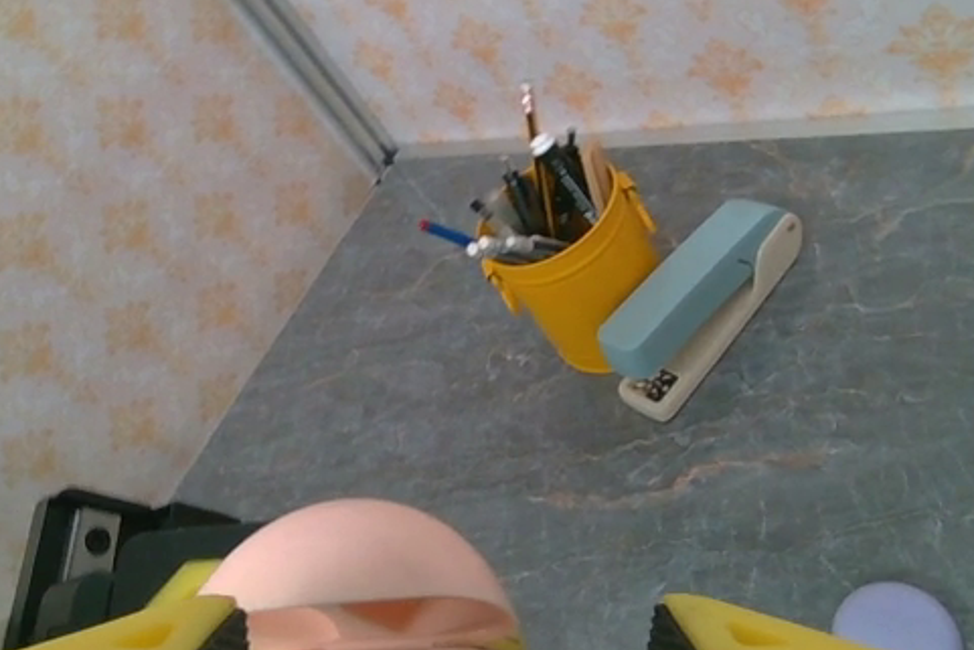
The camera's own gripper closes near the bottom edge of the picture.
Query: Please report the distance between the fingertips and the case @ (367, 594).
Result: 0.5 in
